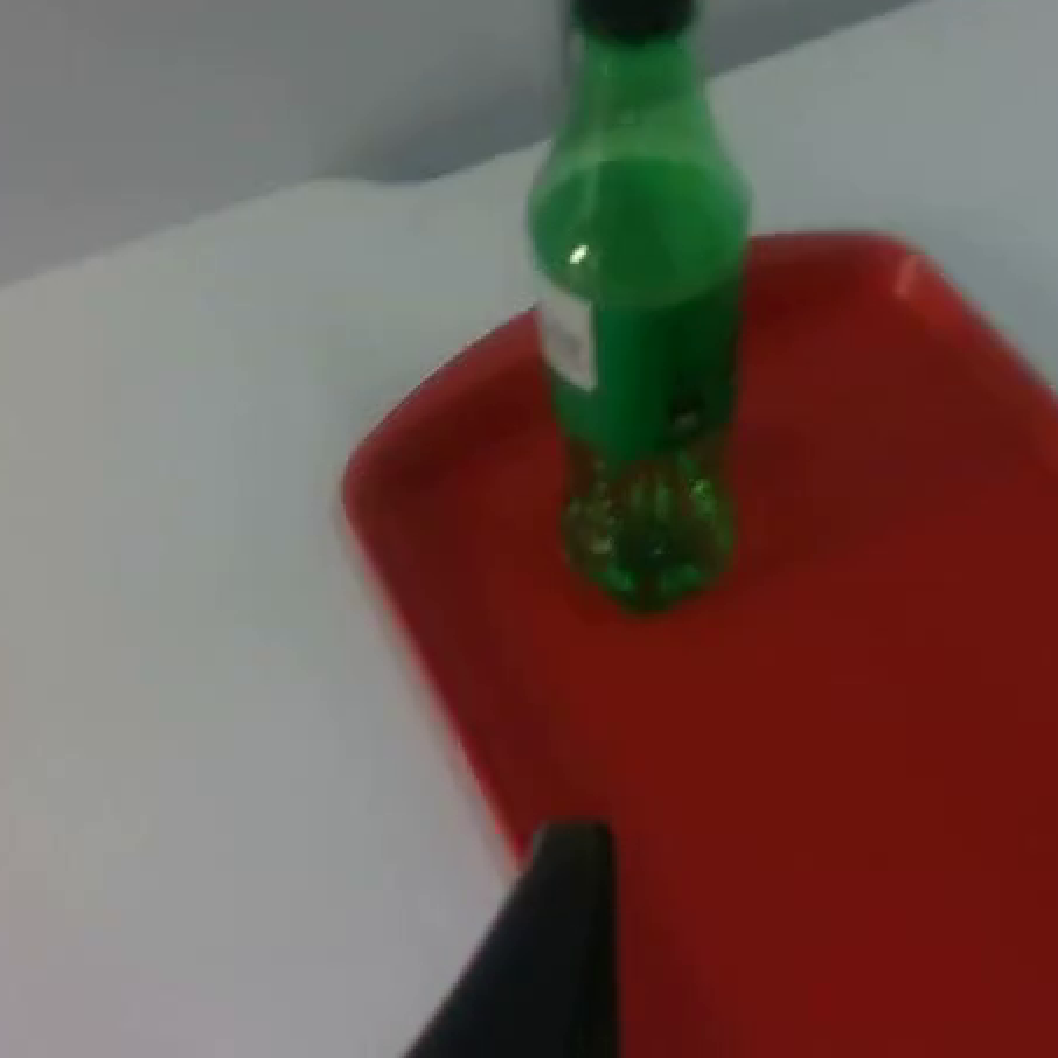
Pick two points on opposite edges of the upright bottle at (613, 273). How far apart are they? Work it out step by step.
Actual span ≈ 5.6 cm
Edge pixels: (538, 273), (743, 273)
Span in pixels = 743 - 538 = 205 px
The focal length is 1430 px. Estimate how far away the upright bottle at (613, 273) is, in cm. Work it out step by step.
Distance from the camera = focal length × actual span / span in pixels = 1430 × 5.6 / 205 = 39.1 cm
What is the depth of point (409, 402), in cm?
55.0
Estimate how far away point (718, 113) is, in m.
0.68
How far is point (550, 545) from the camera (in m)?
0.53
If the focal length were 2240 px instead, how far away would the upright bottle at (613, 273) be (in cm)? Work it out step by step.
Distance from the camera = focal length × actual span / span in pixels = 2240 × 5.6 / 205 = 61.2 cm
